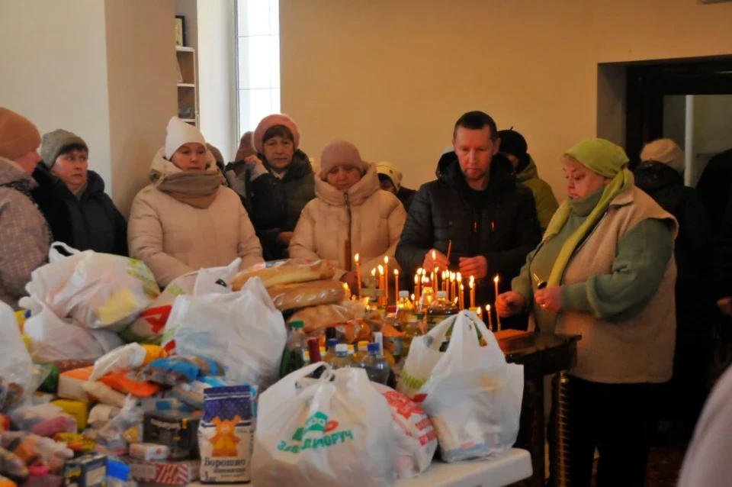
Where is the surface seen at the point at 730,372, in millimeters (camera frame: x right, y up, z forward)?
(372, -131, 942)

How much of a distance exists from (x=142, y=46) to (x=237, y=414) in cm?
264

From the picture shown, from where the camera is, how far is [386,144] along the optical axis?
19.9ft

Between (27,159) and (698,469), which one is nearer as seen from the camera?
(698,469)

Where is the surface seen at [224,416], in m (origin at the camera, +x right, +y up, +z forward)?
(-0.32, -0.39, 2.07)

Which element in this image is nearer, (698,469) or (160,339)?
(698,469)

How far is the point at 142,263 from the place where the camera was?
300cm

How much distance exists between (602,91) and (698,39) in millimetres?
616

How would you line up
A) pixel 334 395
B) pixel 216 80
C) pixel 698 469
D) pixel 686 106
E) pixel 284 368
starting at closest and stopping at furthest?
pixel 698 469 < pixel 334 395 < pixel 284 368 < pixel 686 106 < pixel 216 80

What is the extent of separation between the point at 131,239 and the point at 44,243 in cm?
63

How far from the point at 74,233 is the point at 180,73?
507 centimetres

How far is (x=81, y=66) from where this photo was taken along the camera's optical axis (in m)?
4.06

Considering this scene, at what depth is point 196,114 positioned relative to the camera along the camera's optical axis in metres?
8.43

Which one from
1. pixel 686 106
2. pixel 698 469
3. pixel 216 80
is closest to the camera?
pixel 698 469

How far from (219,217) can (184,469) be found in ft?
6.77

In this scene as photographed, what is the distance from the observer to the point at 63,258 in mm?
2850

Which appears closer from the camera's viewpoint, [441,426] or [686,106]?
[441,426]

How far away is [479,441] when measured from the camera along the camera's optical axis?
2240 millimetres

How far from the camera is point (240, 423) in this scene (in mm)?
2078

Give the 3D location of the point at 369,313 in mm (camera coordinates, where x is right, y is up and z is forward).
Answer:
(11, -227, 3000)

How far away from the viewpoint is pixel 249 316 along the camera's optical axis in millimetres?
2490

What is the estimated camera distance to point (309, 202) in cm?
431

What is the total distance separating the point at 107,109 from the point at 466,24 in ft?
8.16
